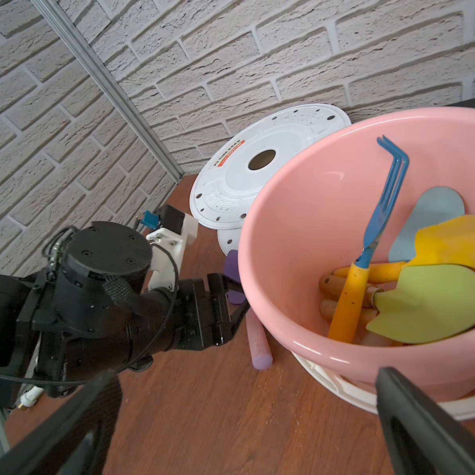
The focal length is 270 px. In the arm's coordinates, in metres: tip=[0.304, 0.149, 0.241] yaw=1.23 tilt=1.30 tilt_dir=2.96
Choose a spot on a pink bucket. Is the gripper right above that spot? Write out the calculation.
Pink bucket: at (292, 230)
Where the gripper would land: (378, 469)
Offset right in the image ≈ -0.008 m
Offset up in the image ≈ 0.175 m
Image right, in the arm's axes = (cos(yaw), sin(yaw)) = (cos(1.23), sin(1.23)) = (0.334, 0.942)
Image up, in the arm's axes = (-sin(yaw), cos(yaw)) = (-0.942, 0.334)
Move = offset right * image right + offset up * image up = -0.008 * (0.334, 0.942) + 0.175 * (-0.942, 0.334) = (-0.168, 0.051) m
Target = tip + move = (0.304, 0.149) + (-0.168, 0.051) = (0.136, 0.200) m
Length of the move = sqrt((-0.168)^2 + 0.051^2) = 0.176 m
Lined up (within 0.02 m)? 0.176 >= 0.02, so no
